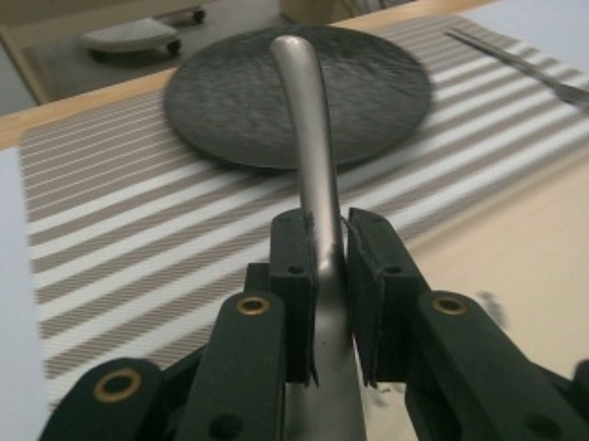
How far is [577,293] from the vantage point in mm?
204

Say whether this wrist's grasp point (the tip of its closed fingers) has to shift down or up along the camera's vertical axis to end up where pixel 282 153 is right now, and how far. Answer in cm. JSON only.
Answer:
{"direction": "up", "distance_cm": 5.2}

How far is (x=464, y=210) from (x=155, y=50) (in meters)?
1.84

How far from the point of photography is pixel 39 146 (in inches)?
11.97

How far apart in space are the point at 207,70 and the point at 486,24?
0.995 ft

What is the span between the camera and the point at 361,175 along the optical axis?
0.27 metres

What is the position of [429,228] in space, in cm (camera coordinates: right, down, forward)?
(7.9, 0.5, 23.6)

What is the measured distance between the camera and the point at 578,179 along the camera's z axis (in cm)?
25.8

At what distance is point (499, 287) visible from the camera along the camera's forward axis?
0.21 metres

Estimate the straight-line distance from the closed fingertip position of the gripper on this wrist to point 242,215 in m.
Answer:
0.14

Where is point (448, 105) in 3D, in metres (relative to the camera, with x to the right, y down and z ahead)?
(0.124, -0.093, 0.323)

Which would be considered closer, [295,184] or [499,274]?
[499,274]

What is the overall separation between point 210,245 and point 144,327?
0.06m

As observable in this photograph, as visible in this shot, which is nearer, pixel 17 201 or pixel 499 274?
pixel 499 274

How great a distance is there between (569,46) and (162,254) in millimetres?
419

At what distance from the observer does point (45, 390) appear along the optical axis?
17.8 centimetres

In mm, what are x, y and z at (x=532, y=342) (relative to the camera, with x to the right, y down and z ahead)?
(111, 57, 187)

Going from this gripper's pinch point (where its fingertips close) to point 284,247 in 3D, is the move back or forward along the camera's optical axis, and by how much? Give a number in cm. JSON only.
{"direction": "back", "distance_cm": 2.5}

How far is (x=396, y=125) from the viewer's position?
0.28 metres

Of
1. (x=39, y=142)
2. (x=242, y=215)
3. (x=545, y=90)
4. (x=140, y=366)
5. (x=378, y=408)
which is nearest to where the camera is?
(x=140, y=366)

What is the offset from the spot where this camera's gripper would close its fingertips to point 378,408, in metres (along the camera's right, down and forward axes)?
(0.028, 0.072, 0.055)

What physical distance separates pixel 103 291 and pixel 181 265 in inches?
1.68

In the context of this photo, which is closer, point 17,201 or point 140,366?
point 140,366

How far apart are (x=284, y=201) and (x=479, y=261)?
0.387ft

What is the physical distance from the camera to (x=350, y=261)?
9.7 cm

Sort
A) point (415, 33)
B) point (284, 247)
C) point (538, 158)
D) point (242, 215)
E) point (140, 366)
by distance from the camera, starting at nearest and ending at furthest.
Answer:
point (140, 366) < point (284, 247) < point (242, 215) < point (538, 158) < point (415, 33)

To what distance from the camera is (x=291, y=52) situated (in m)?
0.14
